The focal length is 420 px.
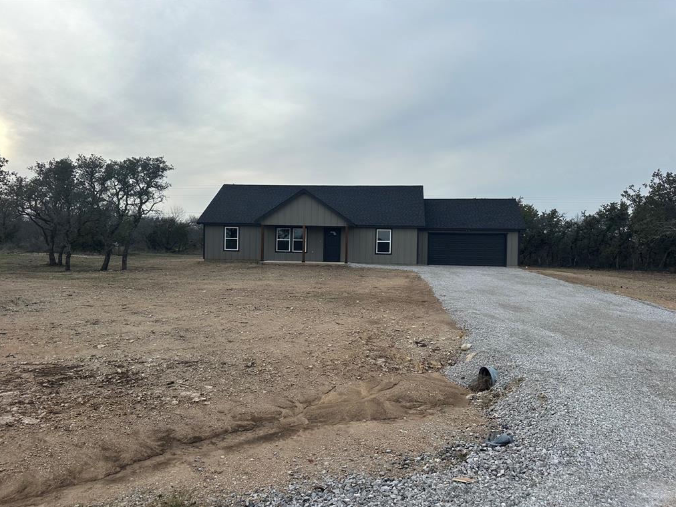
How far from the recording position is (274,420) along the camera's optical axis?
4155mm

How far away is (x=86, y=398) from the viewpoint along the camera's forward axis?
4.38 metres

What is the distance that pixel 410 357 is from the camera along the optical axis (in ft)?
20.1

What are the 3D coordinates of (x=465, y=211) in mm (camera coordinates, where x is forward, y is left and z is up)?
(24314, -7285, 2406)

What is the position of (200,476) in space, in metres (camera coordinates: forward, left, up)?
(3.18, 1.03, -1.67)

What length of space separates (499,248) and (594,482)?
2118 centimetres

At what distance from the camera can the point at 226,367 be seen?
539 centimetres

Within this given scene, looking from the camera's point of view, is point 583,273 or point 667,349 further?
point 583,273

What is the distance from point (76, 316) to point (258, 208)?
56.1 ft

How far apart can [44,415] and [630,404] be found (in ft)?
18.6

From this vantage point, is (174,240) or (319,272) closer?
(319,272)

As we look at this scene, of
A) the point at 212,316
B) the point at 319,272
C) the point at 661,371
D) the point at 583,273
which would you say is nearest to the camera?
the point at 661,371

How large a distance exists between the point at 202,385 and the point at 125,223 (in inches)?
684

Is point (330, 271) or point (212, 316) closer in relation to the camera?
point (212, 316)

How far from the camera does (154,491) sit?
299cm

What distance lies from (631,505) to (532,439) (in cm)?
96

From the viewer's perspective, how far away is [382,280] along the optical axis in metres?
15.0

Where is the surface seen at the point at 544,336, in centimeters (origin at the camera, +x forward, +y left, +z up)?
(680, -330, -134)

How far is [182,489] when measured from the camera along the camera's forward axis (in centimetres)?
301

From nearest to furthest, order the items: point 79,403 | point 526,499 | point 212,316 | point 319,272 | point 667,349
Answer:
point 526,499 < point 79,403 < point 667,349 < point 212,316 < point 319,272

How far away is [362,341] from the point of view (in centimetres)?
674

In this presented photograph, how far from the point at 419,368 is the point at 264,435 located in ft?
8.45

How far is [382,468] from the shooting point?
323 centimetres
